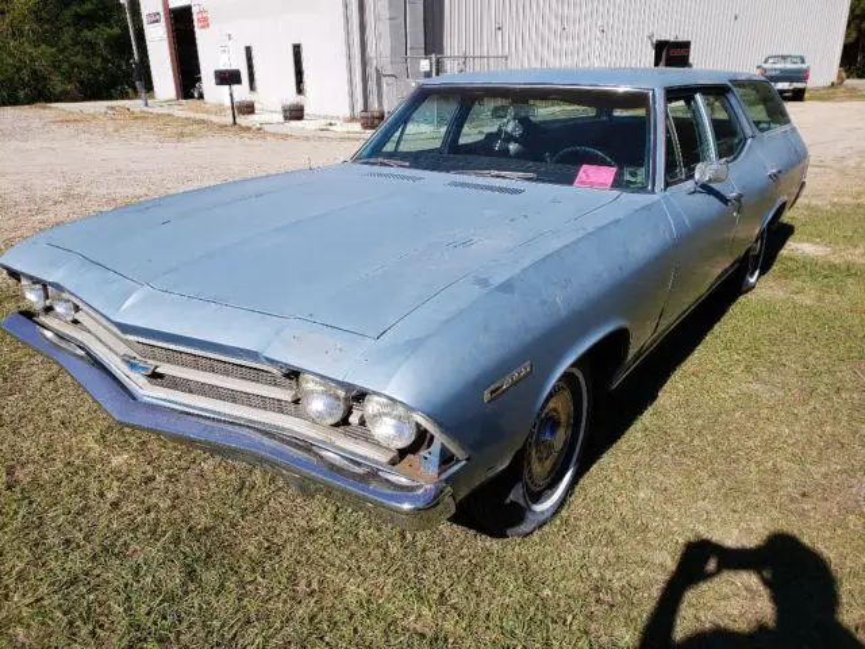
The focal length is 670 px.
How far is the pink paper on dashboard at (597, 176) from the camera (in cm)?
308.0
